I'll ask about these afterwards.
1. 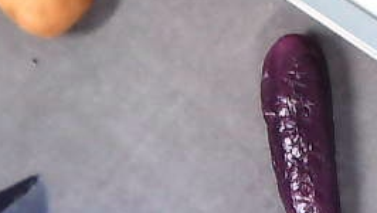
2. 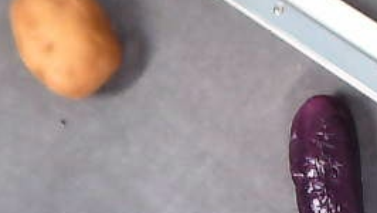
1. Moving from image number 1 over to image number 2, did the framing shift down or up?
Up
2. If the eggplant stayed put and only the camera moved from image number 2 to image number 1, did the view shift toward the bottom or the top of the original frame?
The bottom
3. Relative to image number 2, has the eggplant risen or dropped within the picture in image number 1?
Risen
